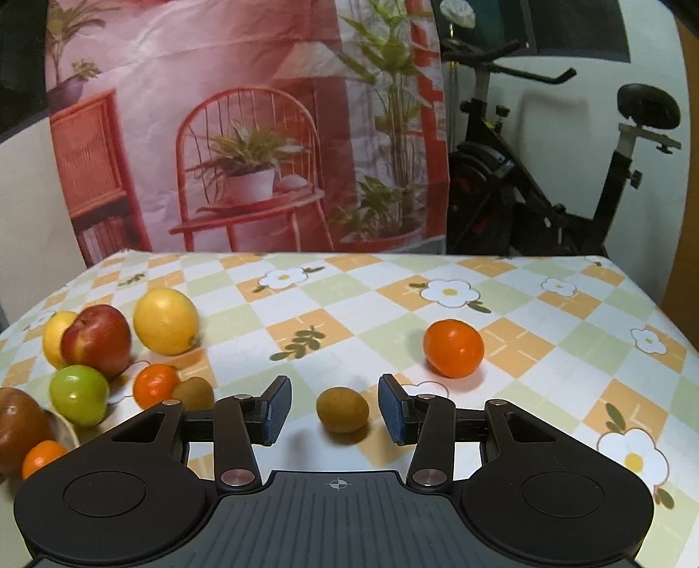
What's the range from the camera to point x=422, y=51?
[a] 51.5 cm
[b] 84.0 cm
[b] 84.0 cm
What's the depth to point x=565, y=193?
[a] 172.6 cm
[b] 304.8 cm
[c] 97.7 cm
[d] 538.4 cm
[c] 97.7 cm
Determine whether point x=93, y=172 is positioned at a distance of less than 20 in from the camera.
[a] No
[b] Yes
[a] No
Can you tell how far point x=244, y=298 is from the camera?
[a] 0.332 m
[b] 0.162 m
[a] 0.332 m
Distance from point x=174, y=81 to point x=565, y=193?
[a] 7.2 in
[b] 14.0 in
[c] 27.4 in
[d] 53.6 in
[d] 53.6 in
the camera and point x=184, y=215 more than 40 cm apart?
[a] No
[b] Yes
[b] Yes
